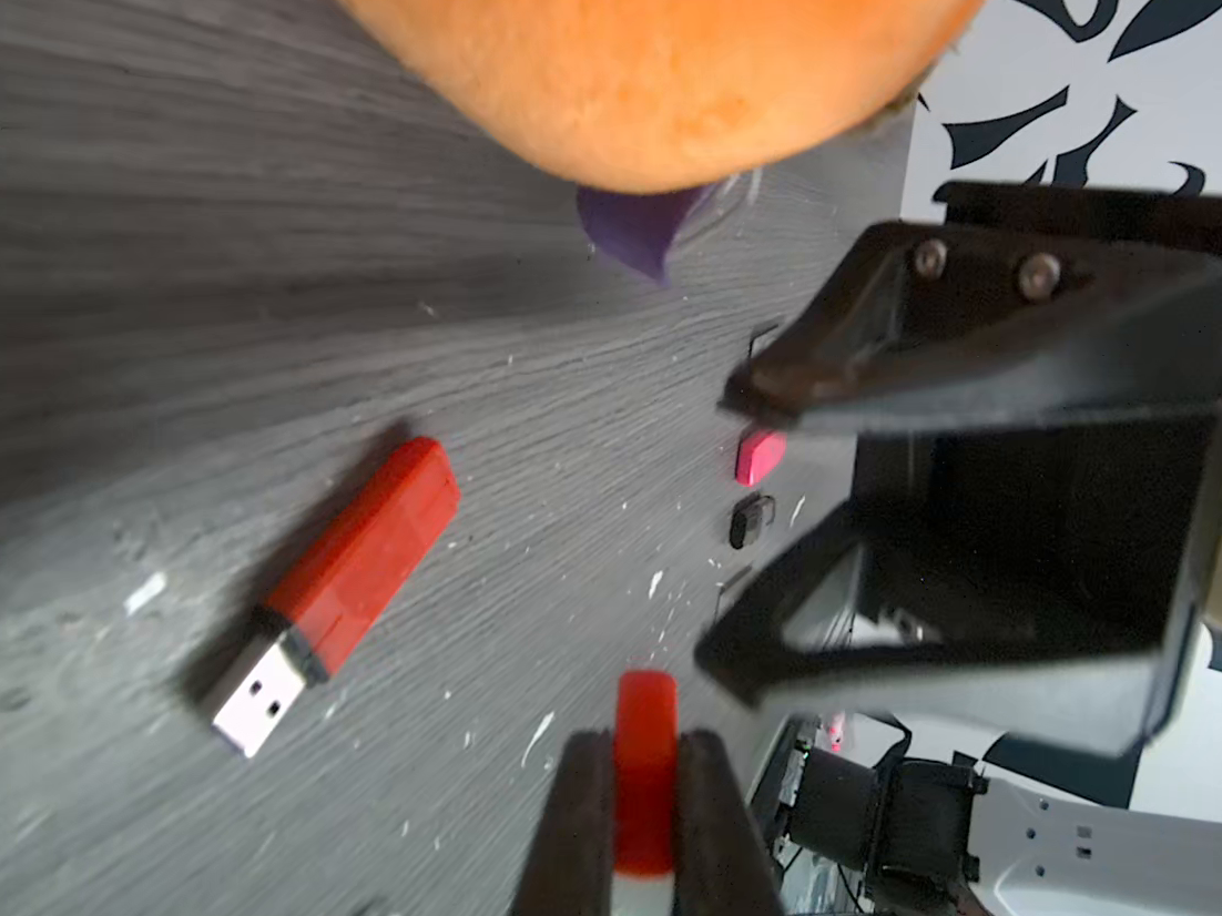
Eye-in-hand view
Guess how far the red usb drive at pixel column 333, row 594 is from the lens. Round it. Its depth is about 12 centimeters.
